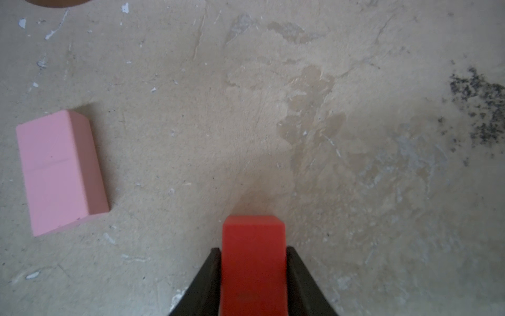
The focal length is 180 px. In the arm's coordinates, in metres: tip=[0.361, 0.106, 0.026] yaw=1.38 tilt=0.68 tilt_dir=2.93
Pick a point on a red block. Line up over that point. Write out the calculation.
Red block: pixel (253, 257)
Spot straight below the gripper: (250, 259)
Offset right in the image ≈ 0.001 m
Offset up in the image ≈ 0.005 m
Image right, in the arm's axes = (cos(yaw), sin(yaw)) = (cos(1.38), sin(1.38)) = (0.190, 0.982)
Image up, in the arm's axes = (-sin(yaw), cos(yaw)) = (-0.982, 0.190)
Move = offset right × image right + offset up × image up = 0.001 × (0.190, 0.982) + 0.005 × (-0.982, 0.190) = (-0.005, 0.002) m
New position = tip + move = (0.361, 0.106) + (-0.005, 0.002) = (0.356, 0.108) m
Length of the move = √((-0.005)² + 0.002²) = 0.005 m
Lined up before the move (within 0.02 m)? 0.005 < 0.02, so yes
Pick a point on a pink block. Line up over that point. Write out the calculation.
Pink block: pixel (64, 183)
Spot straight below the gripper: (250, 259)
Offset right in the image ≈ -0.102 m
Offset up in the image ≈ 0.036 m
Image right, in the arm's axes = (cos(yaw), sin(yaw)) = (cos(1.38), sin(1.38)) = (0.190, 0.982)
Image up, in the arm's axes = (-sin(yaw), cos(yaw)) = (-0.982, 0.190)
Move = offset right × image right + offset up × image up = -0.102 × (0.190, 0.982) + 0.036 × (-0.982, 0.190) = (-0.055, -0.093) m
New position = tip + move = (0.361, 0.106) + (-0.055, -0.093) = (0.306, 0.013) m
Length of the move = √((-0.055)² + (-0.093)²) = 0.108 m
Lined up before the move (within 0.02 m)? 0.108 ≥ 0.02, so no
